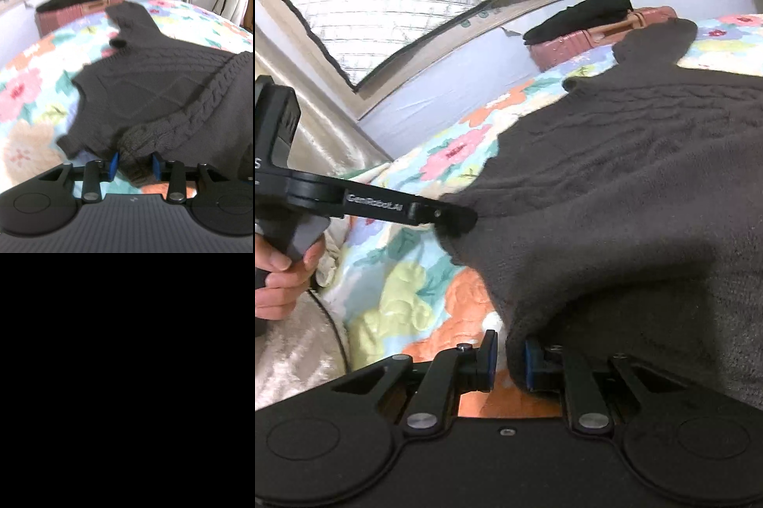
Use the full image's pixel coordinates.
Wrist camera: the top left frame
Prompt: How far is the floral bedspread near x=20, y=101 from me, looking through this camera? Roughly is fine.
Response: 26cm

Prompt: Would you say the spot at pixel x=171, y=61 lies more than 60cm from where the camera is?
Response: Nope

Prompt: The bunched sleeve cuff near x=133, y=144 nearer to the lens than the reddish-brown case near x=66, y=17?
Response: Yep

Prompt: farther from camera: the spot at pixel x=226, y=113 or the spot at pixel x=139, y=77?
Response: The spot at pixel x=139, y=77

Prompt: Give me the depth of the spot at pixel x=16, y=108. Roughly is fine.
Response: 25cm

